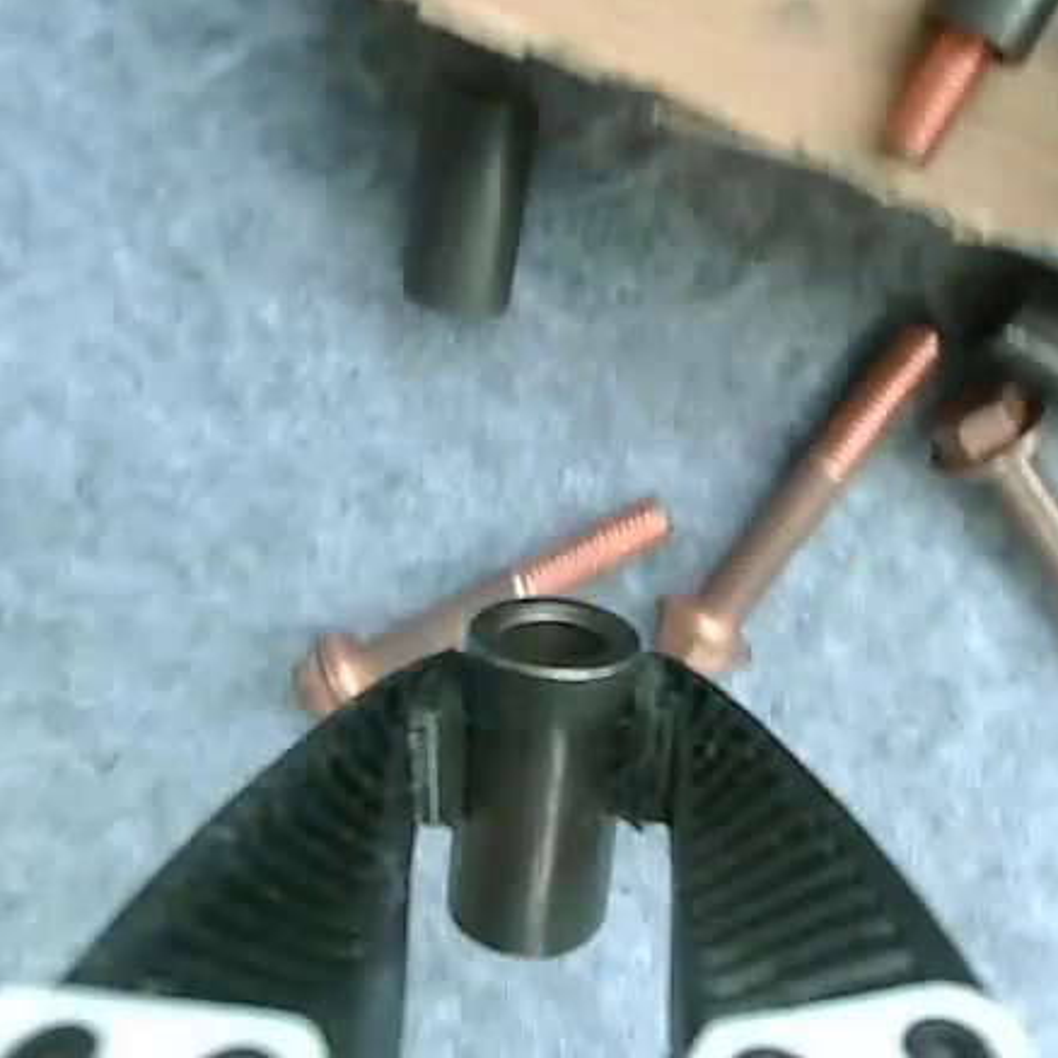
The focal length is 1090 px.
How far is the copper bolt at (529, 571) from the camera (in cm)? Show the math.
Real span ~ 7.8 cm
Opposite edges: (294, 690), (661, 505)
Span in pixels = sqrt((661 - 294)**2 + (690 - 505)**2) = 411 px
Distance = focal length * real span / span in pixels = 1090 * 7.8 / 411 = 20.7 cm
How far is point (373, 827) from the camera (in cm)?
9.1
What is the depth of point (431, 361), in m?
0.193
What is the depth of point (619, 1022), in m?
0.237
